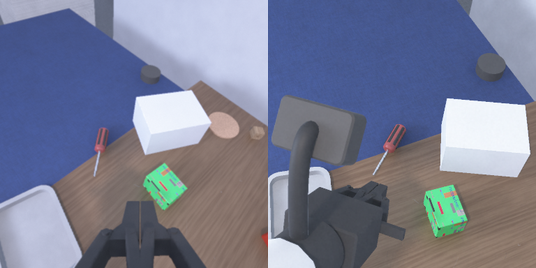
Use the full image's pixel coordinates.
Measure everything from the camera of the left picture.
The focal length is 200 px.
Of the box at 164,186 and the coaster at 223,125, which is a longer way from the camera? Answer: coaster
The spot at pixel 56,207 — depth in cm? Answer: 35
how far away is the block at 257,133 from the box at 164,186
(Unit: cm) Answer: 30
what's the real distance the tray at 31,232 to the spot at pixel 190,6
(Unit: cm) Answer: 76
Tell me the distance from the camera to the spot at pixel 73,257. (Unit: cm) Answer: 33
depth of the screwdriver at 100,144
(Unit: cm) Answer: 43
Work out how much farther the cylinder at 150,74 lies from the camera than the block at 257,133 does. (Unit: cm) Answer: 9
